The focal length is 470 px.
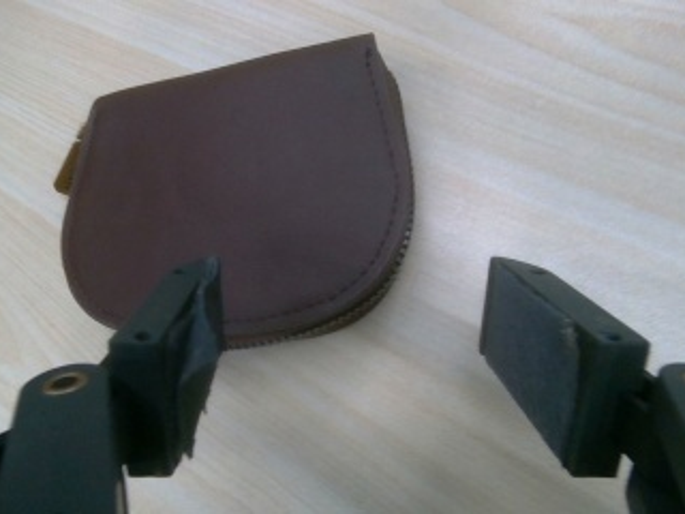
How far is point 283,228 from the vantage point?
0.438ft

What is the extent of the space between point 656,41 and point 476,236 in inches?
3.09

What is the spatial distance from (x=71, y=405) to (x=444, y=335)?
9.9 centimetres

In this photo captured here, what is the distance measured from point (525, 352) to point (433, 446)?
5.5 cm

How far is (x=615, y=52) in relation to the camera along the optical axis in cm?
14.5

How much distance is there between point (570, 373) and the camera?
0.073 m

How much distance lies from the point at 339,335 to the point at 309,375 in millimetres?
15

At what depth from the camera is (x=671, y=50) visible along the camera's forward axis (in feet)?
0.464

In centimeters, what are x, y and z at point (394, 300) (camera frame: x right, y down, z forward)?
(1.5, 1.3, 14.0)

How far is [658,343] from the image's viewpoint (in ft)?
0.403

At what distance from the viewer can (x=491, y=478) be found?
123 mm

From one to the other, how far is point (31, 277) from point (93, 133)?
0.062 metres

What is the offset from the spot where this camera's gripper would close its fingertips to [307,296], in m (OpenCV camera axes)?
(-0.011, 0.004, 0.014)

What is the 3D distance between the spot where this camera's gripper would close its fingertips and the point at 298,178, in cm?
4.1

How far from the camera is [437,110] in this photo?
153 millimetres

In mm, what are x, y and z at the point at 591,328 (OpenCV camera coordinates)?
(37, 11, 71)

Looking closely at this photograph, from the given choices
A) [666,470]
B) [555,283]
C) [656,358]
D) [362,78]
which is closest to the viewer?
[666,470]

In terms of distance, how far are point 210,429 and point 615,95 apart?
15.7 cm

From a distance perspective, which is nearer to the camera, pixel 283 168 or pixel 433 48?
pixel 283 168

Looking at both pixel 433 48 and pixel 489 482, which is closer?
pixel 489 482

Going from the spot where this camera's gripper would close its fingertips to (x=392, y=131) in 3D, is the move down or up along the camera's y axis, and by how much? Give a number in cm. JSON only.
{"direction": "up", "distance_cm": 4.3}

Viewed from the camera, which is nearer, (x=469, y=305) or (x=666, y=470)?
(x=666, y=470)

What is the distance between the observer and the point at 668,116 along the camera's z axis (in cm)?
13.7

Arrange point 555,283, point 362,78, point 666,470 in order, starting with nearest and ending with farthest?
1. point 666,470
2. point 555,283
3. point 362,78

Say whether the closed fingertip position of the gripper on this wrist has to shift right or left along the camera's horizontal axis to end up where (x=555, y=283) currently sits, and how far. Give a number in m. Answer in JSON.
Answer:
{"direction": "right", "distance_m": 0.037}

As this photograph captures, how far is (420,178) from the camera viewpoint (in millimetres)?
148

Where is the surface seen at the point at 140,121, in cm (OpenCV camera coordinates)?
(-6.9, -4.7, 15.5)
